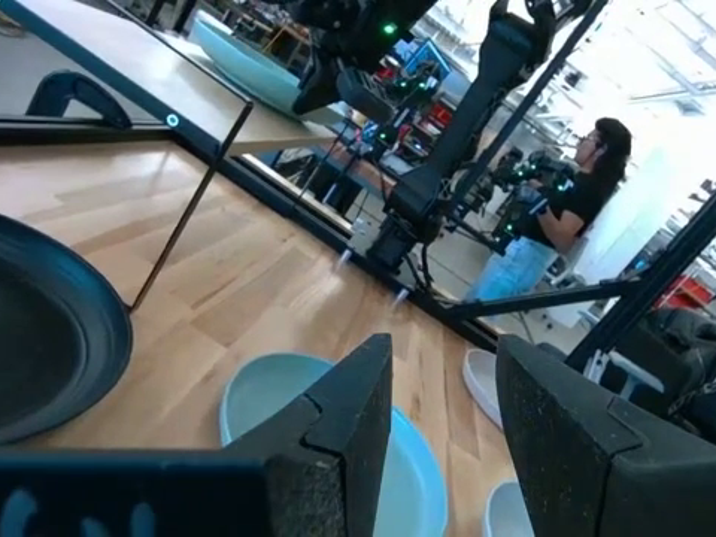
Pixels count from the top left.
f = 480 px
claw tip to the black plate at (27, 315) distance: 30 centimeters
